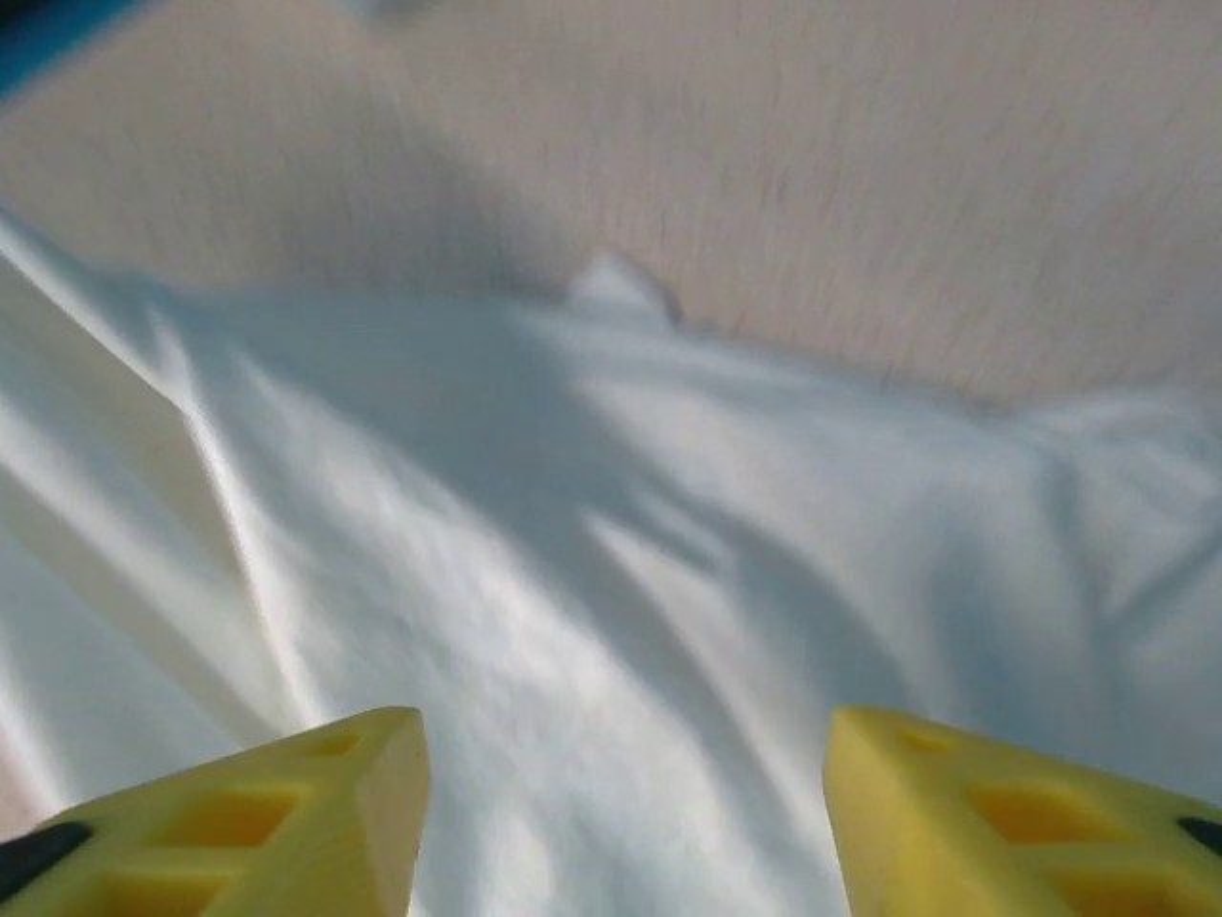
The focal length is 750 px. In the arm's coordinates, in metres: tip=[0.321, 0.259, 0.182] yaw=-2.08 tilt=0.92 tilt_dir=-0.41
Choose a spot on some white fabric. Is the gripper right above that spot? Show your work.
White fabric: at (613, 539)
Going straight down, the gripper lands at: (683, 787)
Error right in the picture: about -0.016 m
Error up in the picture: about 0.066 m
Picture right, in the arm's axes = (cos(yaw), sin(yaw)) = (cos(-2.08), sin(-2.08)) = (-0.487, -0.873)
Picture up, in the arm's axes = (-sin(yaw), cos(yaw)) = (0.873, -0.487)
Move = error right * picture right + error up * picture up = -0.016 * (-0.487, -0.873) + 0.066 * (0.873, -0.487) = (0.065, -0.018) m
Goal = tip + move = (0.321, 0.259) + (0.065, -0.018) = (0.386, 0.241) m
Length of the move = sqrt(0.065^2 + (-0.018)^2) = 0.067 m
Lined up (within 0.02 m)? 0.067 >= 0.02, so no
